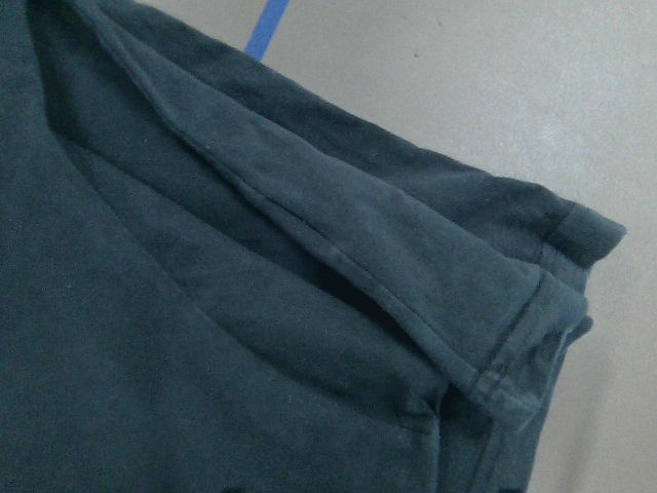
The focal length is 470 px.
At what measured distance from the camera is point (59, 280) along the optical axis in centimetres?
19.3

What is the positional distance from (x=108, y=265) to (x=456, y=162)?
15.6 centimetres

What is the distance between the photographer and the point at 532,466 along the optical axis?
191 mm

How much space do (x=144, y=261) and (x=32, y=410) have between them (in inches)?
2.89

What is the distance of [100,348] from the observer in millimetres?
191

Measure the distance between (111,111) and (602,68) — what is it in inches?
9.13

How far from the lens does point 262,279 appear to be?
19.1cm

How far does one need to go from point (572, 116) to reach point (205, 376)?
20.4 centimetres

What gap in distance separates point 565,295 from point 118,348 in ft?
0.584

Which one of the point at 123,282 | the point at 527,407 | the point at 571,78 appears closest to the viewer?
the point at 527,407

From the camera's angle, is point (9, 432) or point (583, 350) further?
point (583, 350)

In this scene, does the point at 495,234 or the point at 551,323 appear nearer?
the point at 551,323

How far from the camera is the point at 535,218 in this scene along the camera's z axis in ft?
0.681

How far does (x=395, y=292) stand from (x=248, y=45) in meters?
0.140

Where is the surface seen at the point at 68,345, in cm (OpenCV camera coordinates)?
(-10.6, 4.1, 19.1)

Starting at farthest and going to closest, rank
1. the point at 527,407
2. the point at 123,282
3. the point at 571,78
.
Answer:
the point at 571,78 > the point at 123,282 > the point at 527,407

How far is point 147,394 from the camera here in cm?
18.9

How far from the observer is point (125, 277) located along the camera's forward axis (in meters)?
0.192

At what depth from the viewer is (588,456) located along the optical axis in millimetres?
201

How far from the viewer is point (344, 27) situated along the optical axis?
23.1 cm

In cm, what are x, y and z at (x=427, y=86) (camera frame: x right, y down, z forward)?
(4.7, -7.6, 22.7)

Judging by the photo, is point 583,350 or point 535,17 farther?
point 535,17

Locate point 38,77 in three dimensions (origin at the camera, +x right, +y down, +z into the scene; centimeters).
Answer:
(-12.4, -7.1, 20.1)
